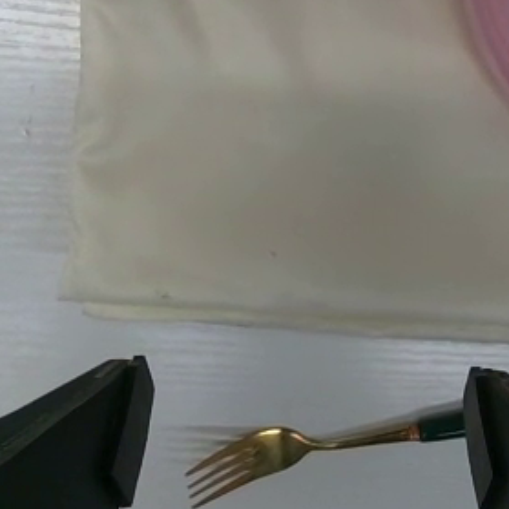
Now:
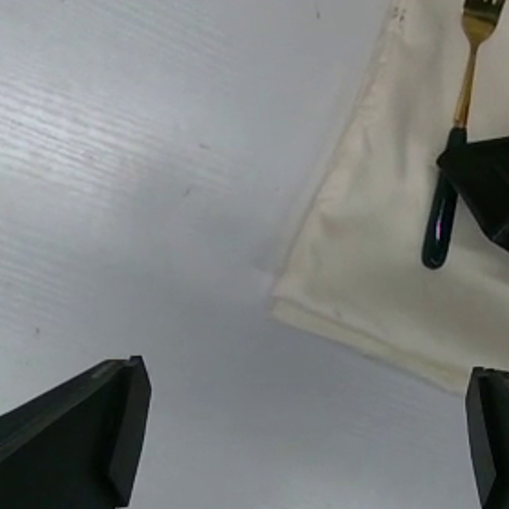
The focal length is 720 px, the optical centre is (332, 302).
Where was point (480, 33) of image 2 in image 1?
out of view
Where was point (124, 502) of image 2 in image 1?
on the gripper
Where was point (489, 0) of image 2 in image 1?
out of view
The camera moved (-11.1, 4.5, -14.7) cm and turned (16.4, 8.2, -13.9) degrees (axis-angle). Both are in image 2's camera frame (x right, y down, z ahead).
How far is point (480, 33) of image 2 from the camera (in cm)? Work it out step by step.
Match in image 1: out of view, so can't triangulate
Depth ≈ 41.4 cm
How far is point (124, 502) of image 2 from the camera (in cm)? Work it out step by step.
Match in image 1: it moves with the camera, so can't triangulate
Depth ≈ 14.4 cm
